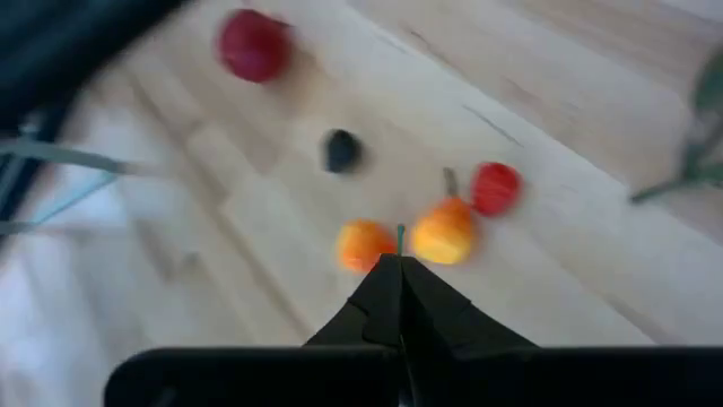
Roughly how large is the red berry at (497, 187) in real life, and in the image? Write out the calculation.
Real size ~ 2.4 cm
Opposite edges: (497, 163), (497, 214)
Size in pixels = 214 - 163 = 51 px
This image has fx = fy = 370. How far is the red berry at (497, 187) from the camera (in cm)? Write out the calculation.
Distance from the camera = focal length * real size / size in pixels = 370 * 2.4 / 51 = 17.4 cm
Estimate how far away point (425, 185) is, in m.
0.21
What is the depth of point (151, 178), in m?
0.33
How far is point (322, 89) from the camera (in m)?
0.25
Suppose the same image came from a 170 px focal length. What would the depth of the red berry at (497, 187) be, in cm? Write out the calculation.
Distance from the camera = focal length * real size / size in pixels = 170 * 2.4 / 51 = 8.0 cm
